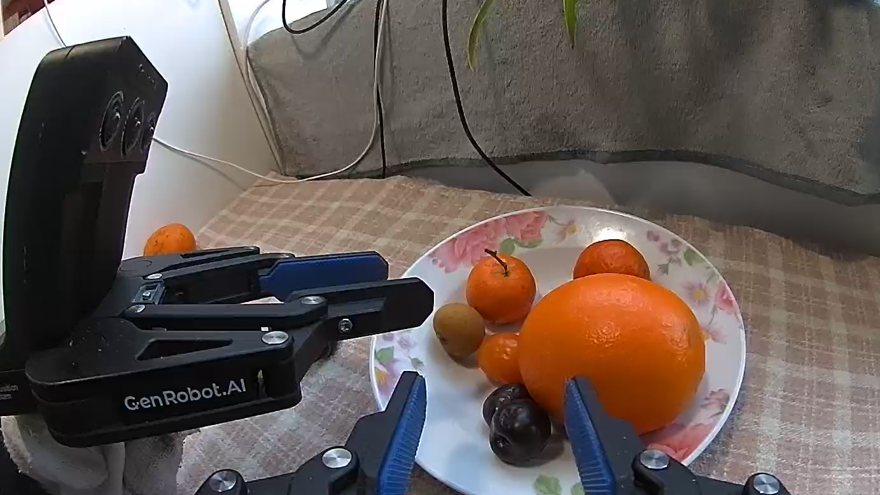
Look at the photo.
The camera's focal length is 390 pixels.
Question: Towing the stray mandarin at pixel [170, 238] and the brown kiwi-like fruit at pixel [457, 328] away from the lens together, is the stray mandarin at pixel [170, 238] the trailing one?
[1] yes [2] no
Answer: 2

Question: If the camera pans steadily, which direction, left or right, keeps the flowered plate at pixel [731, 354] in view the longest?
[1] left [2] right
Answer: 2

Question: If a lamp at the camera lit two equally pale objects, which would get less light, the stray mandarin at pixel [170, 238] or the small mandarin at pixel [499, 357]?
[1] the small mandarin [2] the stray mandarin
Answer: 2

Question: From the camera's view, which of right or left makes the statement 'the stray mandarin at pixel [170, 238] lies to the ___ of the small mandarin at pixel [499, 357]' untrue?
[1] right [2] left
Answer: 1

